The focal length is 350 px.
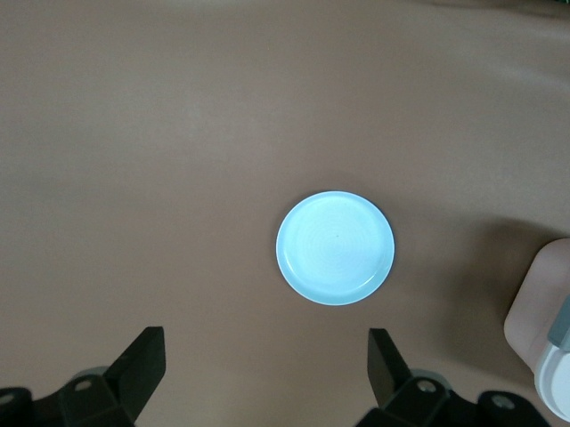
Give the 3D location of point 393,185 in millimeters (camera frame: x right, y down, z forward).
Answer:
(166, -50, 543)

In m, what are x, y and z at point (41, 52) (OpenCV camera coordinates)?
(-0.405, -0.271, 0.563)

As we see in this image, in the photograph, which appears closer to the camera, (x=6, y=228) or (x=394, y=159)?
(x=394, y=159)

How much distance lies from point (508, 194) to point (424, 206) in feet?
0.416

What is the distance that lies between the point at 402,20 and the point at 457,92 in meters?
0.135

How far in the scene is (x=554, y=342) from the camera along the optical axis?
40.7 cm

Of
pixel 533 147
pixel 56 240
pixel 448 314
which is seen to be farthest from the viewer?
pixel 56 240

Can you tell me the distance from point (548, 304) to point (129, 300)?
0.649m

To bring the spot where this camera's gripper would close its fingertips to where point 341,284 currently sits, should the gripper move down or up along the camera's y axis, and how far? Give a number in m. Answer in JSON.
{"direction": "down", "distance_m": 0.048}

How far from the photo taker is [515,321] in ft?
1.700

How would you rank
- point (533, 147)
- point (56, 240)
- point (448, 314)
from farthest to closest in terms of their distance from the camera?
point (56, 240) → point (448, 314) → point (533, 147)

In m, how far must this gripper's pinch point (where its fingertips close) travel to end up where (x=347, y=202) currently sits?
0.403

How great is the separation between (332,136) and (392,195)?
0.433ft

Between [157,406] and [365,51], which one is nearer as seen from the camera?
[365,51]

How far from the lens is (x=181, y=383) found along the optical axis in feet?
2.064

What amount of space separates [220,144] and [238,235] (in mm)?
151

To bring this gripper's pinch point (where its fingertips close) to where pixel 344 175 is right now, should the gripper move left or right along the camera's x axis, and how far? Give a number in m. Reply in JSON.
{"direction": "right", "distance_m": 0.099}

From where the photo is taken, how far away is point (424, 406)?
9.5cm

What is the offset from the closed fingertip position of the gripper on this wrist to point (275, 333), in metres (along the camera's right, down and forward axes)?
(-0.011, 0.139, 0.433)

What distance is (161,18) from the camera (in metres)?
0.537

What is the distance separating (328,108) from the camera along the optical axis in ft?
1.753

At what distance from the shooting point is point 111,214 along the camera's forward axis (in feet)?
1.945

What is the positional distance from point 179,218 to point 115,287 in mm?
179

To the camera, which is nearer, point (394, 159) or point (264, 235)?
point (394, 159)

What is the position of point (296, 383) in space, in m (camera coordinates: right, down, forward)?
(0.015, 0.295, 0.608)

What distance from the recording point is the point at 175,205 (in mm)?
580

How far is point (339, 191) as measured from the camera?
535 mm
